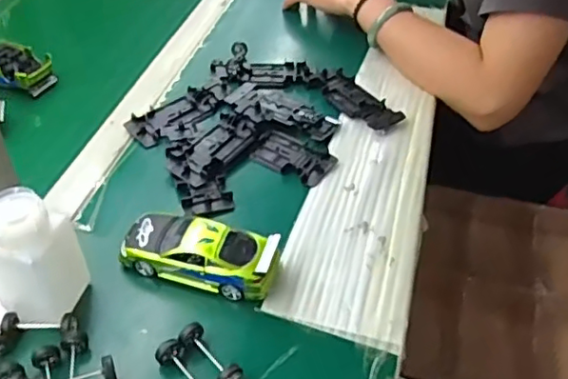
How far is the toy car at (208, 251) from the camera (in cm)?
50.1
